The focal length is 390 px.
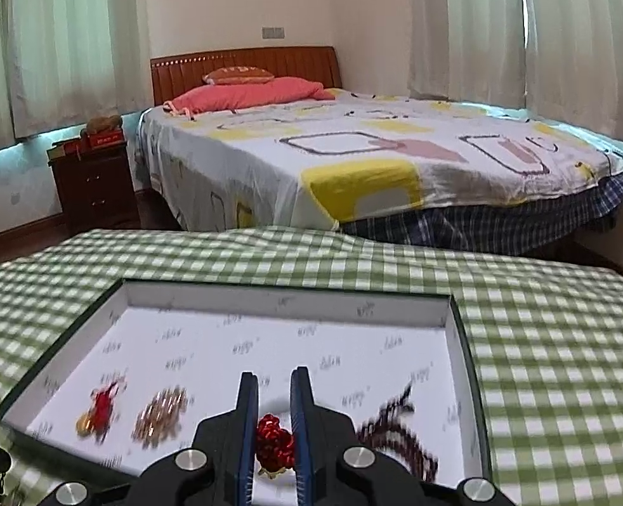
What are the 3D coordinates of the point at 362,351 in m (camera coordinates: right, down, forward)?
(0.043, 0.081, 0.314)

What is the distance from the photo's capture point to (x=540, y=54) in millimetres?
1321

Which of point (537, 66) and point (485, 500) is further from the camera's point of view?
point (537, 66)

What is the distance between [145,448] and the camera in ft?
0.73

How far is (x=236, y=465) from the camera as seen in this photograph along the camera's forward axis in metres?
0.07

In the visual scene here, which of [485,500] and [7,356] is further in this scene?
[7,356]

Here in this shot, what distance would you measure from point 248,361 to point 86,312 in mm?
164

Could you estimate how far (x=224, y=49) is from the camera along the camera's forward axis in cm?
237.2

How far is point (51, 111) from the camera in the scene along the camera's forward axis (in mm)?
1846

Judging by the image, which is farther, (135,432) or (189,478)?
(135,432)

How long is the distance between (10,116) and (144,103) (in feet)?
2.83

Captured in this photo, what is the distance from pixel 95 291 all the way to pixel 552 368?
495 millimetres

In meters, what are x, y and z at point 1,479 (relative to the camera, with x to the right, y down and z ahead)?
(-0.219, 0.159, 0.175)

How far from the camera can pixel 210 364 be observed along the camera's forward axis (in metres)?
0.30

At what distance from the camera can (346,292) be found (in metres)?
0.35

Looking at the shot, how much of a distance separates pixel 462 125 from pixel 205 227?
0.91 meters

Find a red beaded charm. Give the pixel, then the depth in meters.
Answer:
[273, 444], 0.106 meters

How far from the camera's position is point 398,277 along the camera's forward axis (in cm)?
41.2
